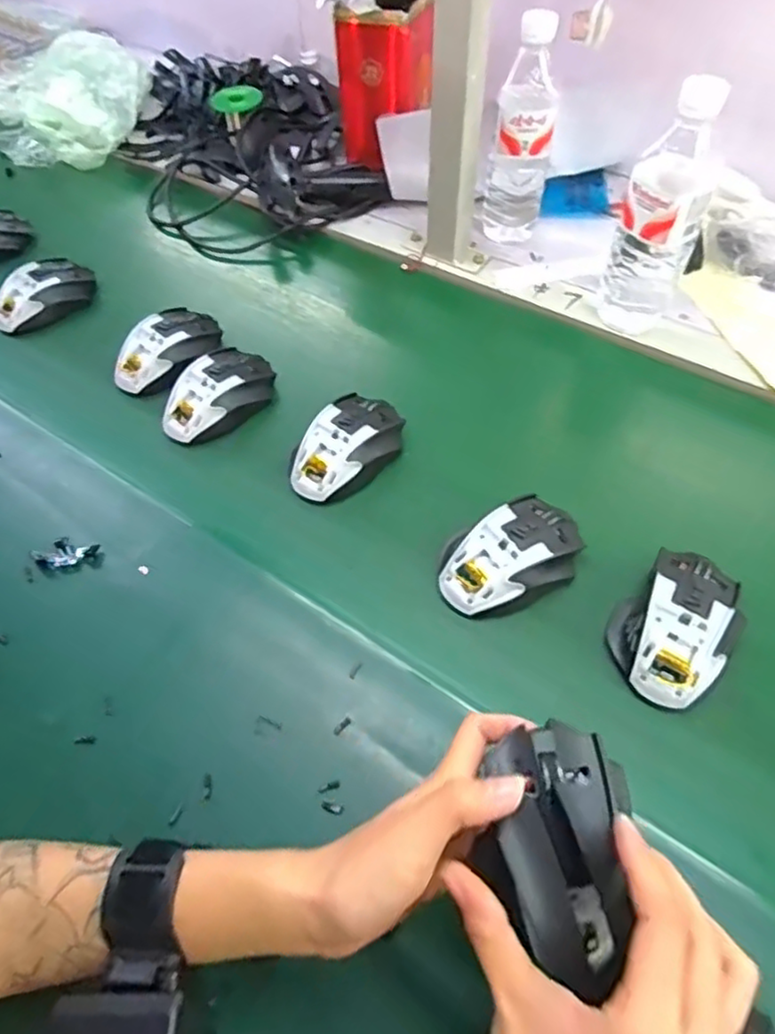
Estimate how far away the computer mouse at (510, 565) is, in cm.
50.0
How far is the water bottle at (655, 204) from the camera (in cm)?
59.8
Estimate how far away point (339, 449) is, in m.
0.56
